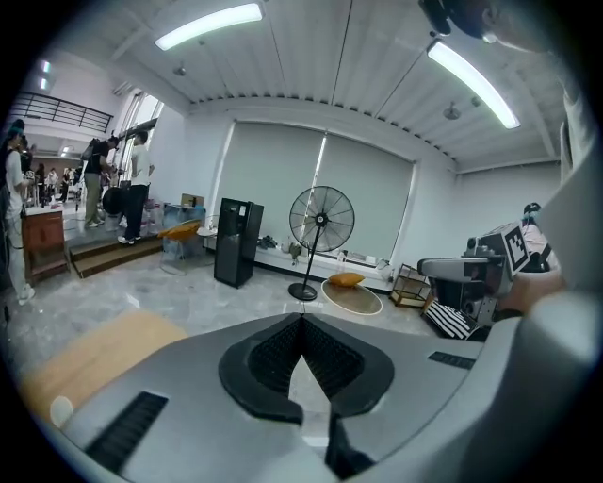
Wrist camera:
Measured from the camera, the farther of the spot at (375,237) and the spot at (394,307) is the spot at (375,237).
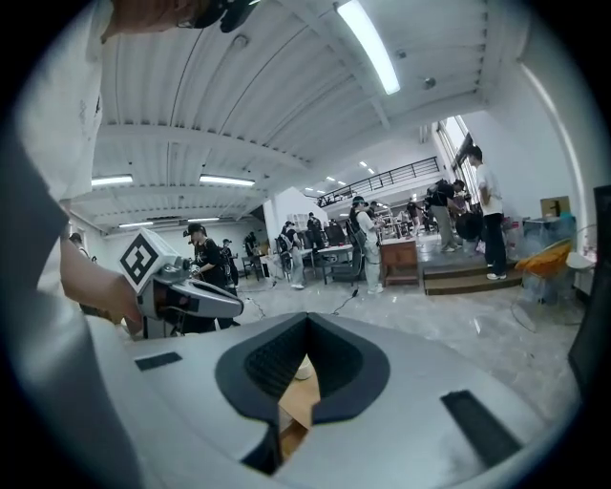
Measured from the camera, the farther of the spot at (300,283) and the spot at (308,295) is the spot at (300,283).
